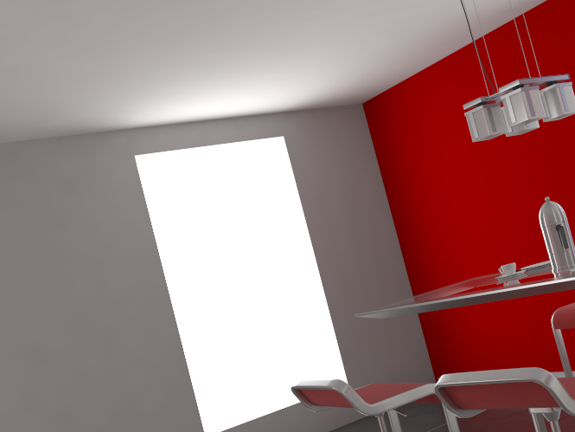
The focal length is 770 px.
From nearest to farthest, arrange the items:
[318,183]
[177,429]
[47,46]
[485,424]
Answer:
[47,46], [485,424], [177,429], [318,183]

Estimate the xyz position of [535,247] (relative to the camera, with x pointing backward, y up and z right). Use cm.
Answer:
(-547, -23, 180)

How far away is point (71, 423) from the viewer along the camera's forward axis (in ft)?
16.6

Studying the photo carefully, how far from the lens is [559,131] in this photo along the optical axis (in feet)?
16.9

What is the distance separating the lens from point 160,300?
5.54 metres

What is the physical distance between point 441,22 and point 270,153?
2.10 m

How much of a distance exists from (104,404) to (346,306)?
2125 mm

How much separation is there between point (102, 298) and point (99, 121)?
1.20 metres

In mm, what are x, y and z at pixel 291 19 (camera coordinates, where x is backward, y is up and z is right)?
(-4226, 1068, 26)

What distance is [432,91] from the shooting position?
6.09 meters

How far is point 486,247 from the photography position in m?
5.88

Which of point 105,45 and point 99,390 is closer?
point 105,45

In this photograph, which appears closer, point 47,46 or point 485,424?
point 47,46

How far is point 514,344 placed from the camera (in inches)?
228

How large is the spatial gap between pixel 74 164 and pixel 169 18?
6.50ft

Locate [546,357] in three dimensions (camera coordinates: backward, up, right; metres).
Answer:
(-5.55, -1.04, 1.91)

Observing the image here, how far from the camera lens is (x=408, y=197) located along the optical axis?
6.55m

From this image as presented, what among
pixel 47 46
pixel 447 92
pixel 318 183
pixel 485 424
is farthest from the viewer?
pixel 318 183

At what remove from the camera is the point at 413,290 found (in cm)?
669

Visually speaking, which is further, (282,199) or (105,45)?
(282,199)

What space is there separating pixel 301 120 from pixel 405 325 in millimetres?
1976

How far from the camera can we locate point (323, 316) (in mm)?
6321

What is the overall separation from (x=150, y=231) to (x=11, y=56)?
206 centimetres
